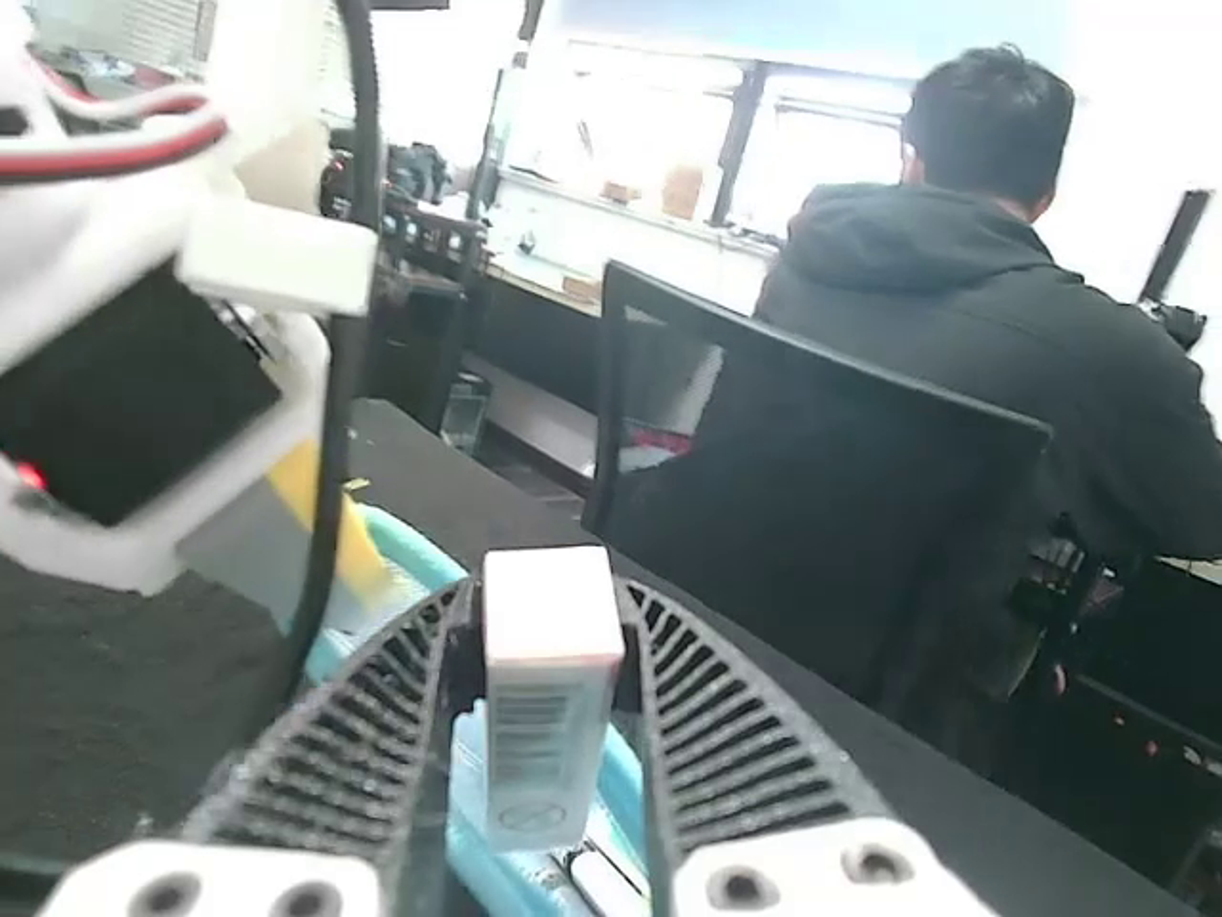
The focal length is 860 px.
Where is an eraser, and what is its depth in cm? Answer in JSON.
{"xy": [550, 698], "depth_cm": 11.8}
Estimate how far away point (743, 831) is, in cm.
8.2
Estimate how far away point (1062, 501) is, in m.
0.674
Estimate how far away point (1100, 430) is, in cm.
65.5
